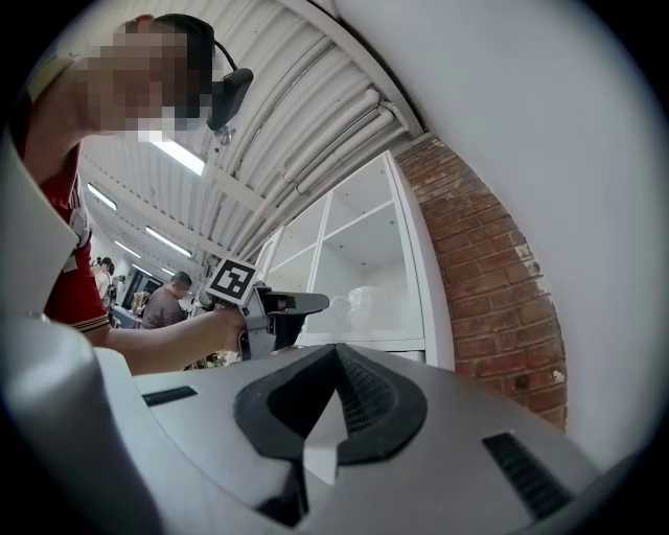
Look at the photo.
[INFO] spatial distance the point at (399, 139) to the cup at (368, 304): 132.9 centimeters
[INFO] the cup at (368, 304) depth (from camera): 29.3 centimeters
[INFO] estimated depth of the point at (385, 149): 103.4 centimeters
[INFO] distance from camera to the point at (399, 139): 98.0 centimeters
[INFO] the point at (445, 152) minus the point at (319, 298) depth: 42.3 centimeters
